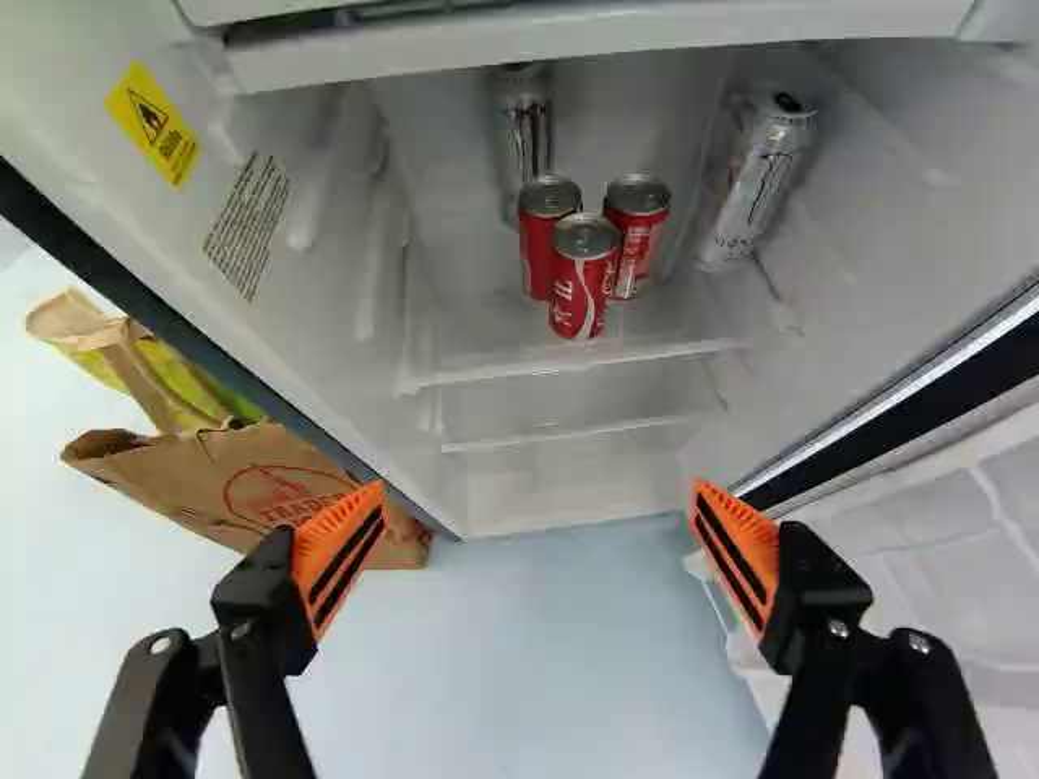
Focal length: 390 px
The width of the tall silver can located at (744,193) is 65 millimetres.
